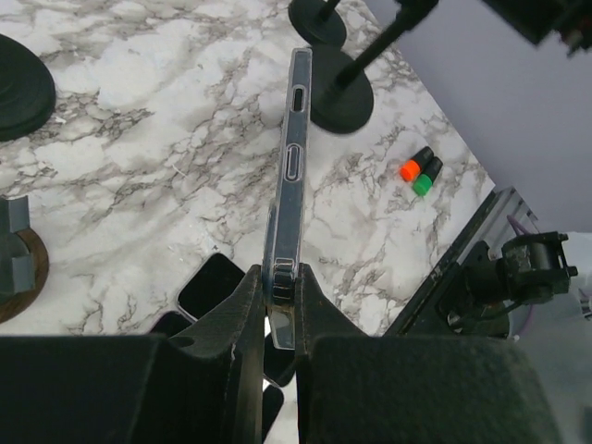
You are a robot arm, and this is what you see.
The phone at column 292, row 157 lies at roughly 14.7 centimeters from the camera.
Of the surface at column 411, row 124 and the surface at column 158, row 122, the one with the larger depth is the surface at column 411, row 124.
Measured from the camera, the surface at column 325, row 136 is 53.7 centimeters away.
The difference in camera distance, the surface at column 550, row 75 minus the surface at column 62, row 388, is 59.8 centimeters.
